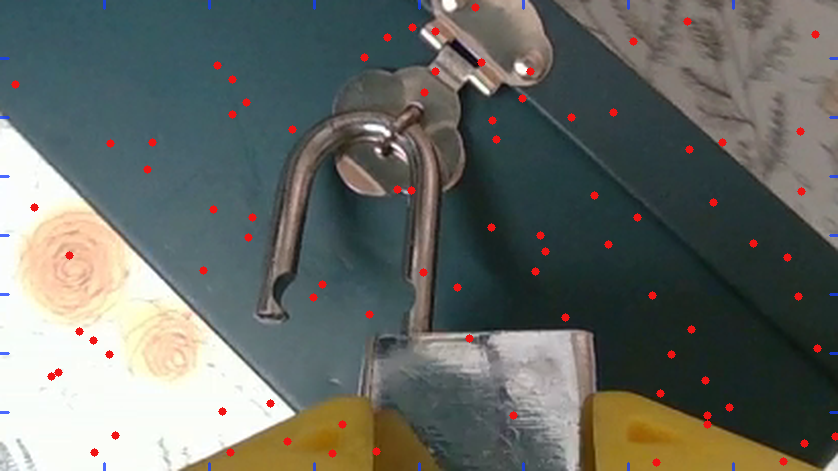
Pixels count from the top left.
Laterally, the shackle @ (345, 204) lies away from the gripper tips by 2.0 centimetres left.
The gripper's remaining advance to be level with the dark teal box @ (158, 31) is 6.1 centimetres.
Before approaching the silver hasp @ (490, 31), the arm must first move 0.3 centimetres right and 3.3 centimetres up.
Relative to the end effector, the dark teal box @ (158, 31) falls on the left.
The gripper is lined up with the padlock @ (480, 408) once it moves 0.0 centimetres right and 0.3 centimetres up.
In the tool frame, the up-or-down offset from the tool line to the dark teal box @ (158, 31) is 3.0 centimetres up.
